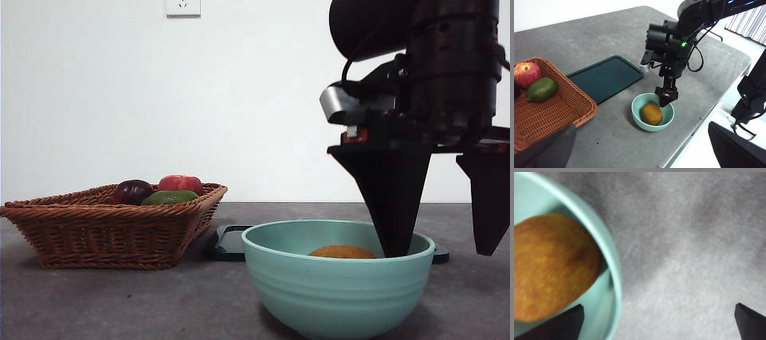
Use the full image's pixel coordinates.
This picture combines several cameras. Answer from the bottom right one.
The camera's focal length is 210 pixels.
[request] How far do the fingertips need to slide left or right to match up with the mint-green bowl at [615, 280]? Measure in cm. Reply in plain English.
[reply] The off-center distance of the mint-green bowl at [615, 280] from the gripper centerline is 2.1cm left.
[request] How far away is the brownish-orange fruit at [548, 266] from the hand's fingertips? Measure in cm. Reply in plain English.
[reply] The Euclidean distance from the gripper fingertips to the brownish-orange fruit at [548, 266] is 6.6cm.
